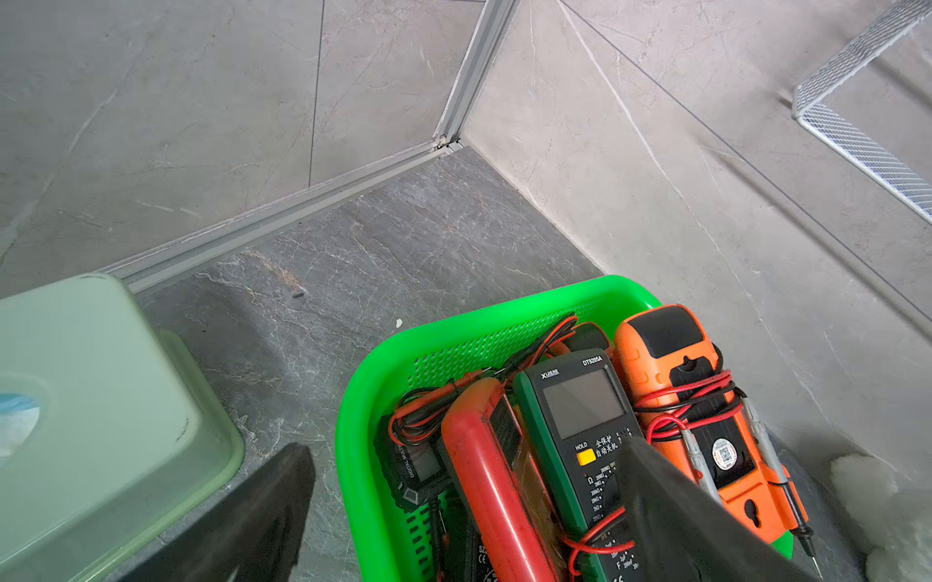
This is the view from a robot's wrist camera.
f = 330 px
[request] Along the gripper's pointing direction, how far is the fingertip plane from the lead-wrapped red multimeter? No need to be exact.
[reply] approximately 7 cm
[request] Is the lead-wrapped red multimeter positioned to the left or right of the gripper in this frame?
[reply] right
